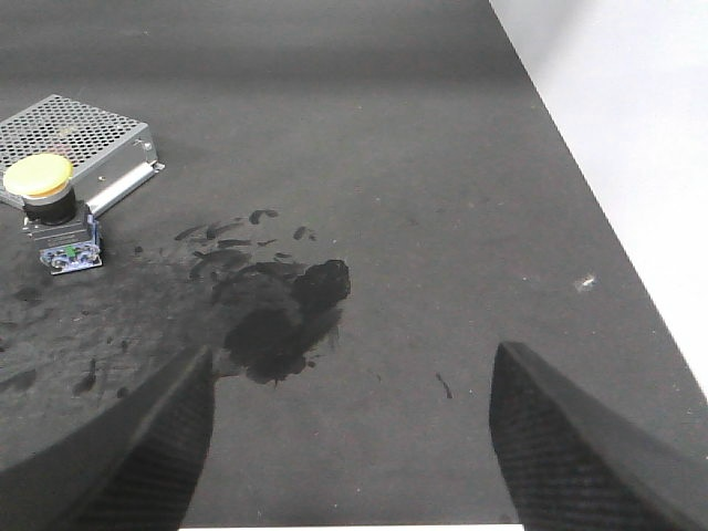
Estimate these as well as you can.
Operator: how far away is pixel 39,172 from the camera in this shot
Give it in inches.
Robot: 13.3 inches.
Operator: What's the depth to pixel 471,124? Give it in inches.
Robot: 20.9 inches.
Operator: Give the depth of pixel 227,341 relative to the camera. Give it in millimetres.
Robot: 341 millimetres.
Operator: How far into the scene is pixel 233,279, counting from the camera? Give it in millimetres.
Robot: 379 millimetres.
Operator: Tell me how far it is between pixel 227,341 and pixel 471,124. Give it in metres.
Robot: 0.324 metres.
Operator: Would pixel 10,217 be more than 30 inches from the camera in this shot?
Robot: No.
